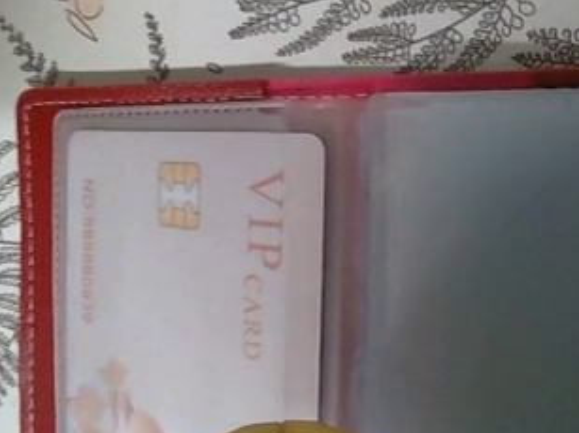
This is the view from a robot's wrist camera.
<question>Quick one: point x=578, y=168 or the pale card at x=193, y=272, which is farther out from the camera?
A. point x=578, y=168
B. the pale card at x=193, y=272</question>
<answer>B.</answer>
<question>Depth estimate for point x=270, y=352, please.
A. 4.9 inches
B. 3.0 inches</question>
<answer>A.</answer>
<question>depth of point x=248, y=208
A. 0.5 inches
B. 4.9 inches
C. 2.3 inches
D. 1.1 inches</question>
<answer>B.</answer>
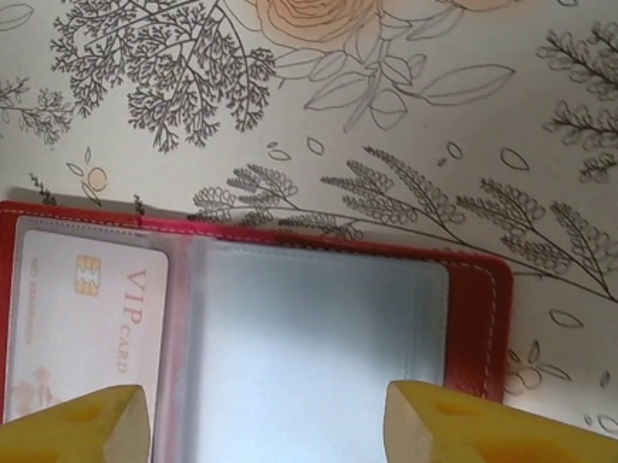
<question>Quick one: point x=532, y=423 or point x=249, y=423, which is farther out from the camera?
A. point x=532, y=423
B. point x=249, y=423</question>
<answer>B.</answer>
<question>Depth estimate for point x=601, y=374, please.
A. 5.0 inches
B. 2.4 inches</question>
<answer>A.</answer>
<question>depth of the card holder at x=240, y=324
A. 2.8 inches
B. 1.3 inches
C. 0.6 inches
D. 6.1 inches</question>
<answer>D.</answer>
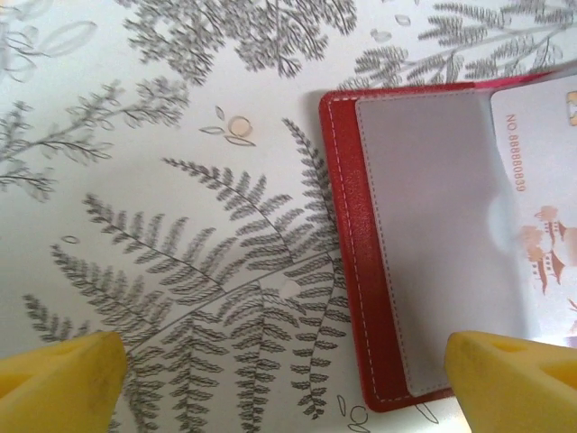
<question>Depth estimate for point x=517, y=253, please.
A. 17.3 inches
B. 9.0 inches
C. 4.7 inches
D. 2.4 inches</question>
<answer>C.</answer>
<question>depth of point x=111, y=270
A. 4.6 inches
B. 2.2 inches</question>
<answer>A.</answer>
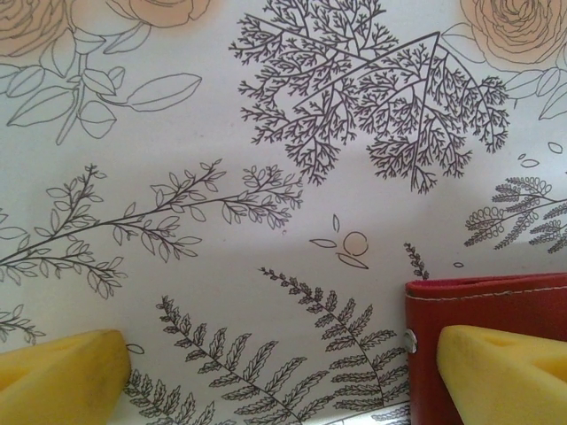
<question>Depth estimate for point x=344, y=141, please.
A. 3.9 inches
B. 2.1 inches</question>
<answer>A.</answer>
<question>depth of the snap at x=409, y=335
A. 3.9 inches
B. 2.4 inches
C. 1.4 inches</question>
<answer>A.</answer>
